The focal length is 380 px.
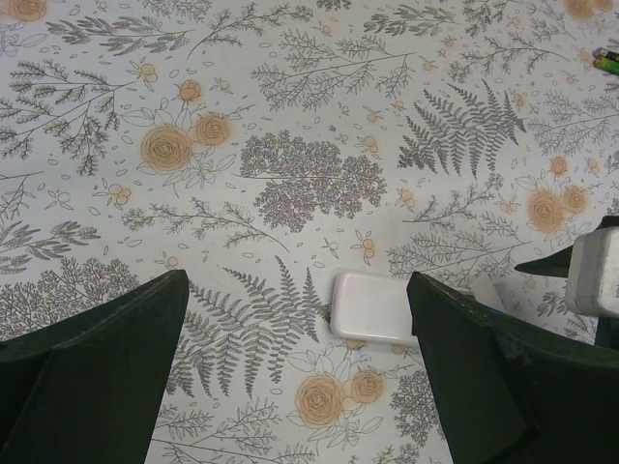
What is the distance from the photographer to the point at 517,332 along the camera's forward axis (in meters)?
0.087

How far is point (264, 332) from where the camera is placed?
0.300m

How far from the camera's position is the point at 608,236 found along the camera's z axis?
168mm

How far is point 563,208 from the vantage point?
1.263ft

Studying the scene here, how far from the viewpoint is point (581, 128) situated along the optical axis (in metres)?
0.409

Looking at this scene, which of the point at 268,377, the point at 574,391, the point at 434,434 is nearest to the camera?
the point at 574,391

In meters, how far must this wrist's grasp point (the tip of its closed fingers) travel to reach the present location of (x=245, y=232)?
0.168

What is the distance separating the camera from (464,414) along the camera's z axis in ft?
0.329

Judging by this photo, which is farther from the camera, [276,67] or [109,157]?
[276,67]

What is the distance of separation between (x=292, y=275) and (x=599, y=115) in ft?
1.287

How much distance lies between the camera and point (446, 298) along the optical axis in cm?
11.4

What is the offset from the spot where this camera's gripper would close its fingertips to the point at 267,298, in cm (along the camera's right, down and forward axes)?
(-2.6, 3.2, 15.6)

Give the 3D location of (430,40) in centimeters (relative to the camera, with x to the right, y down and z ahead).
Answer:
(13.2, -20.0, 38.5)

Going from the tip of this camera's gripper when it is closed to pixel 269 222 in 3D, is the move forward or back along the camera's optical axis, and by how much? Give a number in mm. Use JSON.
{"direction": "forward", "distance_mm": 166}

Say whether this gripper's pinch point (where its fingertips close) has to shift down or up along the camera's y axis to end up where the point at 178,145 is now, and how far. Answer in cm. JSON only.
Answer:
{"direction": "up", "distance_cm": 9.2}

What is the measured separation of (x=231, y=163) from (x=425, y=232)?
18.3cm

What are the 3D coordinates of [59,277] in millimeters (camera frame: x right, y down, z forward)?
(-177, 31, 275)

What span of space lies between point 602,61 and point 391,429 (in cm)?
45.9

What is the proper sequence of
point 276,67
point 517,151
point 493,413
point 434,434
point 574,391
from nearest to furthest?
point 574,391, point 493,413, point 434,434, point 276,67, point 517,151

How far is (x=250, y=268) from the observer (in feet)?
1.005

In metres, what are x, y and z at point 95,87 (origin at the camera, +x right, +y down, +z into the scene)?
(-0.167, -0.120, 0.304)

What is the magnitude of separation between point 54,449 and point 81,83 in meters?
0.310

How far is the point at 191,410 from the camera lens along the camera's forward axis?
0.279 meters

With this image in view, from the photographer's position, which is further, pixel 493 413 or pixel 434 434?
pixel 434 434

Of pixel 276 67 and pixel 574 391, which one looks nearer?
pixel 574 391

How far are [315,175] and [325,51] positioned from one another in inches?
4.86

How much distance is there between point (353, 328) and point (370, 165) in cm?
14.6
